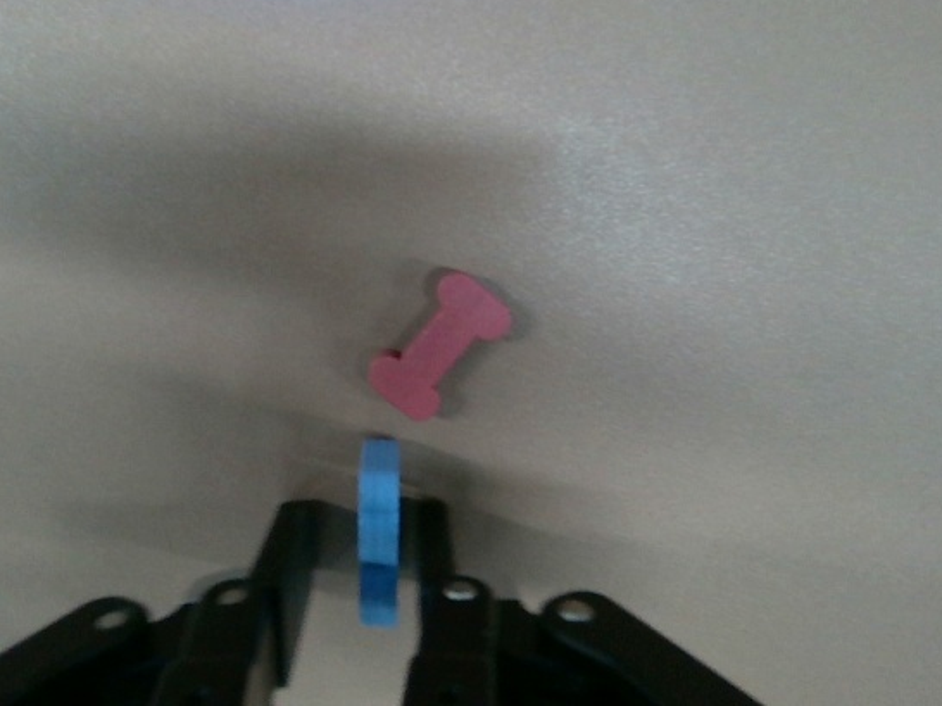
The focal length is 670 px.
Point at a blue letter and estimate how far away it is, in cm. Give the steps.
Location: (378, 530)
Opposite edges: (379, 439), (379, 625)
Apparent size = 625 - 439 = 186 px
True size ≈ 3.8 cm
Distance = focal length · true size / apparent size = 670 · 3.8 / 186 = 13.7 cm
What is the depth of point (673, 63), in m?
0.135
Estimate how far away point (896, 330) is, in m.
0.143
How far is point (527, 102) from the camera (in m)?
0.137
